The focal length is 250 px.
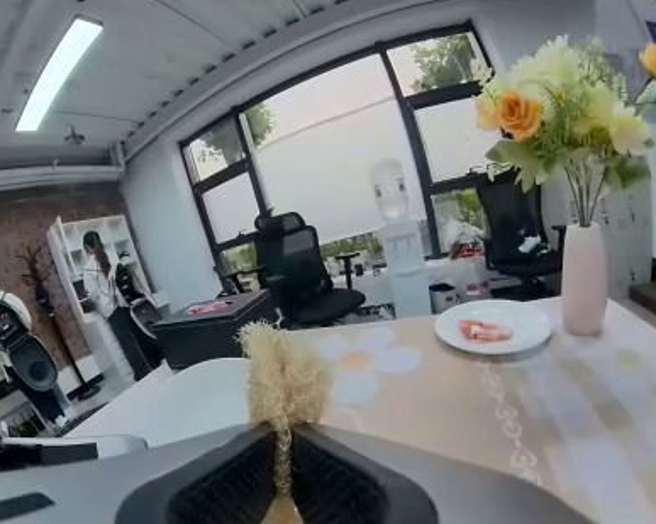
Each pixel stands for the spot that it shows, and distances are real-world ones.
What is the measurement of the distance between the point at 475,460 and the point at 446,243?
2.494 m

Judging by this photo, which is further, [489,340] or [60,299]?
[60,299]

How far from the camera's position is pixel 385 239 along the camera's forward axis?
2.008 meters

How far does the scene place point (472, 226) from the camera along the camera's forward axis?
222.9 centimetres

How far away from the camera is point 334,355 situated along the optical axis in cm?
35.0

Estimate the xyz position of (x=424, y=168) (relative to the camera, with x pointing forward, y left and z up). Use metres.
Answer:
(2.336, -0.900, 0.869)

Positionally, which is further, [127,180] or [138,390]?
[127,180]

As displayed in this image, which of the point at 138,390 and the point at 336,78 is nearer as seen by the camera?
the point at 138,390

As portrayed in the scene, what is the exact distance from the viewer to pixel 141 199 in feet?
9.786

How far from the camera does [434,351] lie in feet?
0.988

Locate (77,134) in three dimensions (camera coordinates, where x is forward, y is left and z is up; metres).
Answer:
(1.688, 2.331, 1.355)

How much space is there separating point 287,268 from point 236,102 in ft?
6.837

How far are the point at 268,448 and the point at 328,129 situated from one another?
281.5cm

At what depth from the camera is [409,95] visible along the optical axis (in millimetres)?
2212

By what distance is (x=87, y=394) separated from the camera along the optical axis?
176.1 cm

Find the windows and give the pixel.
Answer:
[344, 146]

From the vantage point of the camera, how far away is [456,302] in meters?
2.051

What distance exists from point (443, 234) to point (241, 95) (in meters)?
2.526
